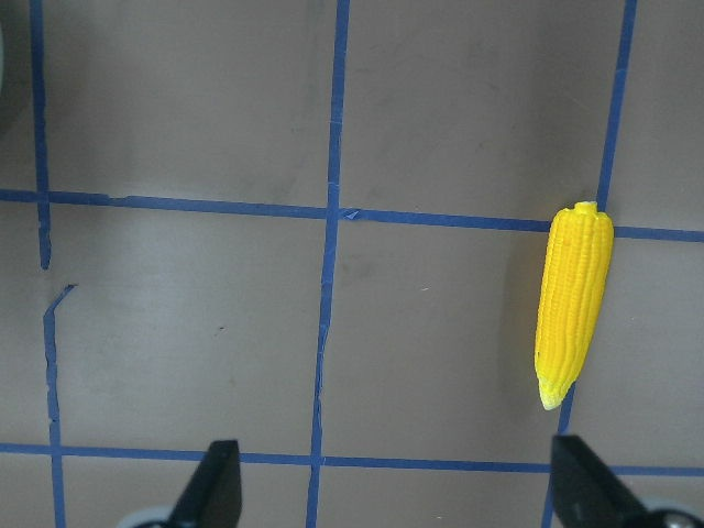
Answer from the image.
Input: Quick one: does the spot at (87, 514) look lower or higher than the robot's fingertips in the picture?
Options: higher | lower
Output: lower
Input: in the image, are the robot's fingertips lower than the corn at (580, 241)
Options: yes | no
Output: yes
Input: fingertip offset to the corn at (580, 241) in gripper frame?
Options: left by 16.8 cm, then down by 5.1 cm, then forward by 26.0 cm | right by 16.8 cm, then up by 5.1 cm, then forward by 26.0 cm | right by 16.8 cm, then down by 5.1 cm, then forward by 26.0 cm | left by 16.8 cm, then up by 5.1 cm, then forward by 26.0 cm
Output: right by 16.8 cm, then up by 5.1 cm, then forward by 26.0 cm
